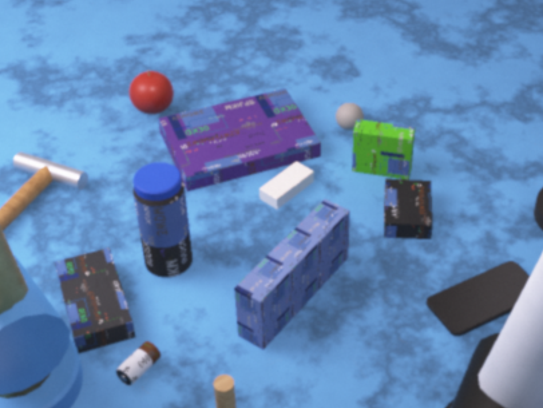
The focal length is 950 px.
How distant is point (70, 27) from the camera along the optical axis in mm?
1696

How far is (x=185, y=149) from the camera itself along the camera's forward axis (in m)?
1.40

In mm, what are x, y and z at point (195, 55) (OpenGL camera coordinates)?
(-128, 252, -1622)

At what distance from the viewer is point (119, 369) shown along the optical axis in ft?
3.65

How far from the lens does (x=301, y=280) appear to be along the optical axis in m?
1.17

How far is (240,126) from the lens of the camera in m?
1.43

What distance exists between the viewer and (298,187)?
1.35 m

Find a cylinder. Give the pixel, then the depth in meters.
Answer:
(225, 399), 1.053 meters

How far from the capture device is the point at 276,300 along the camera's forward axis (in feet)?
3.71

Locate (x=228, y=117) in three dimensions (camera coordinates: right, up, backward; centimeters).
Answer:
(-6.6, 13.2, -144.9)

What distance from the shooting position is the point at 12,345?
998 millimetres

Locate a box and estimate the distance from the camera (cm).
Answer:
(238, 138), 141.0 cm
